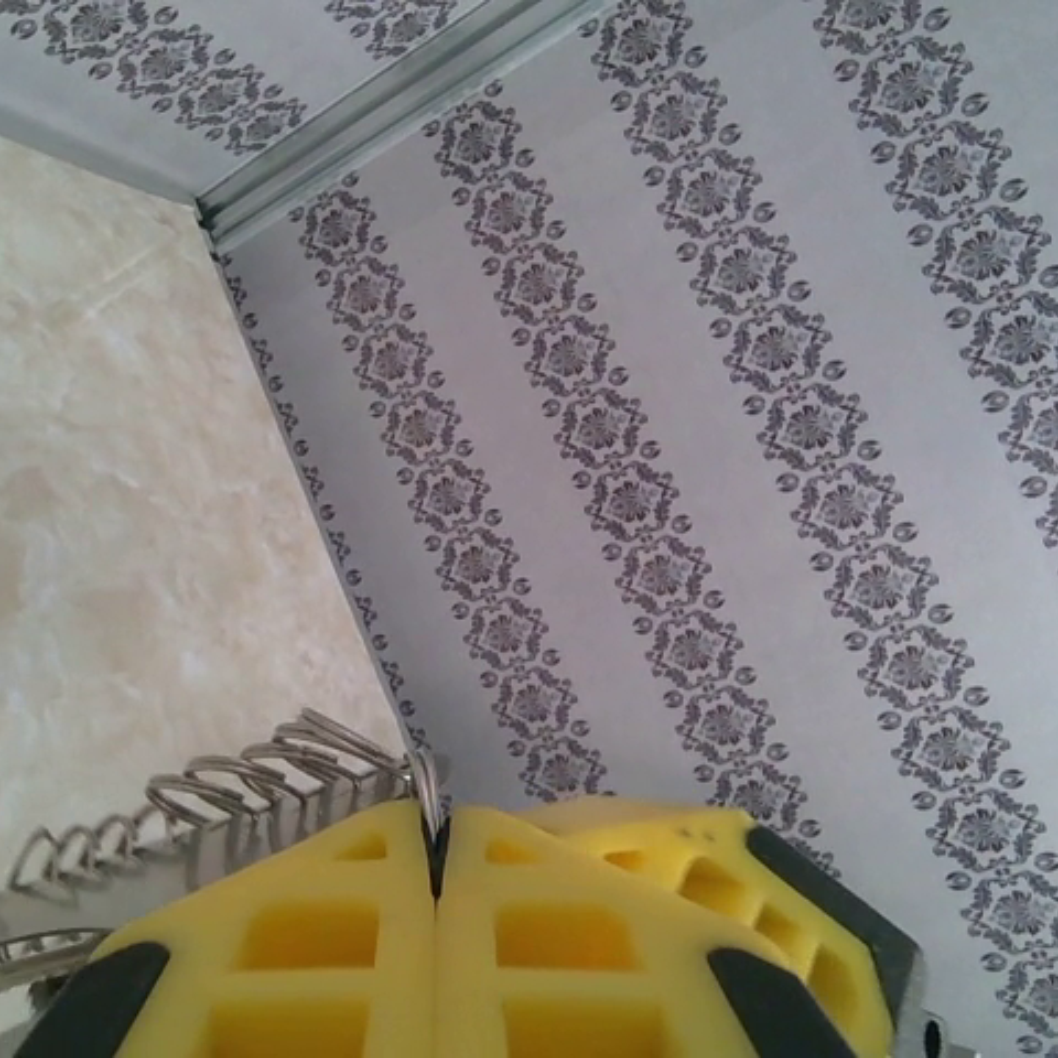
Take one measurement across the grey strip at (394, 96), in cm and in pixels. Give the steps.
True size ≈ 4.7 cm
Edge pixels: (379, 73), (415, 128)
Apparent size = √((415 − 379)² + (128 − 73)²) = 66 px
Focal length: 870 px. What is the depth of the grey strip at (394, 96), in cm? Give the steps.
Distance = focal length × true size ÷ apparent size = 870 × 4.7 ÷ 66 = 62.0 cm
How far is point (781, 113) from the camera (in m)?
0.585
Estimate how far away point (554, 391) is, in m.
0.663
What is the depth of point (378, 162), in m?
0.695
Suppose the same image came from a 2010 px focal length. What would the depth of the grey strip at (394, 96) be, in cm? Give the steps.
Distance = focal length × true size ÷ apparent size = 2010 × 4.7 ÷ 66 = 143.1 cm
